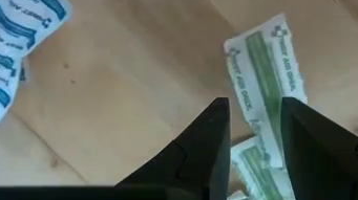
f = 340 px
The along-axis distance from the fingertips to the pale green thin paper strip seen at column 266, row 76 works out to 1 centimeter.
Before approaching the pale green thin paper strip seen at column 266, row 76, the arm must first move 0 centimeters to the right and 1 centimeter up.
